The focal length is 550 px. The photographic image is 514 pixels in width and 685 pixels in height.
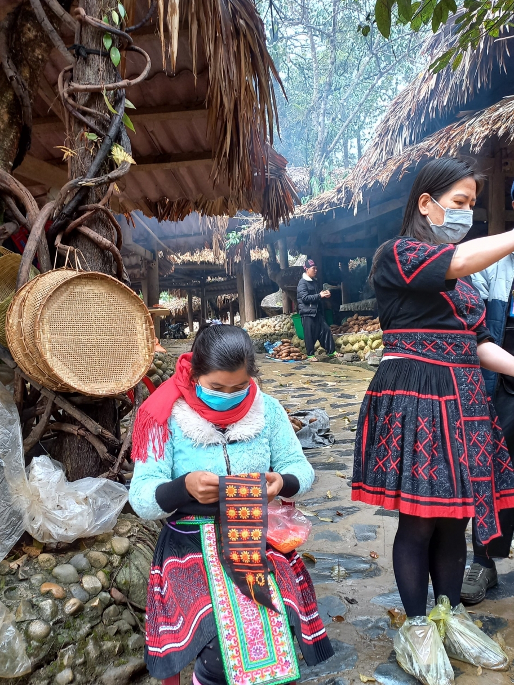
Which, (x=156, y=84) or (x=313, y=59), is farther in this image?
(x=313, y=59)

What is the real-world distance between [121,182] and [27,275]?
3.05ft

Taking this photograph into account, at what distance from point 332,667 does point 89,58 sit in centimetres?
248

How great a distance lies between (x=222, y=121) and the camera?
331 cm

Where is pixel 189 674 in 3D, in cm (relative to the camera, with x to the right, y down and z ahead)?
(-25, 121, 193)

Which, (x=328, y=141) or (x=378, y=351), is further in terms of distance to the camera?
(x=328, y=141)

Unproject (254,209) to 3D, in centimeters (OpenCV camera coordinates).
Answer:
(-2, -125, 531)

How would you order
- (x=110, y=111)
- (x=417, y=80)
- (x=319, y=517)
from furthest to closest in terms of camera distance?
1. (x=417, y=80)
2. (x=319, y=517)
3. (x=110, y=111)

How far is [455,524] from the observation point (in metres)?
1.86

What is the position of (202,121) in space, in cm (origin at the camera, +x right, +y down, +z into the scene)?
(-41, -166, 427)

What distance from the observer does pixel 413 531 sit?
1.83m

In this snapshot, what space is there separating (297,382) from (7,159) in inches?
269

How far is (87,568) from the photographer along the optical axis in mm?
1920

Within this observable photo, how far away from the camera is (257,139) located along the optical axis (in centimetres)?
368

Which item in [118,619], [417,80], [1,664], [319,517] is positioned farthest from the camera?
[417,80]

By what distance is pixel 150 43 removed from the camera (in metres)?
3.66

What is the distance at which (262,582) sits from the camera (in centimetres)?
148

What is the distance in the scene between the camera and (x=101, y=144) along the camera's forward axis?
2.20 metres

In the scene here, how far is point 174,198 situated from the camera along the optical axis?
5514mm

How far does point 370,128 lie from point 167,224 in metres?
18.9

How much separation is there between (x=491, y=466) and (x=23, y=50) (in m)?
2.58

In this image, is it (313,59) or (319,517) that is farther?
(313,59)

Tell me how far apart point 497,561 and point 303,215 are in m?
9.74
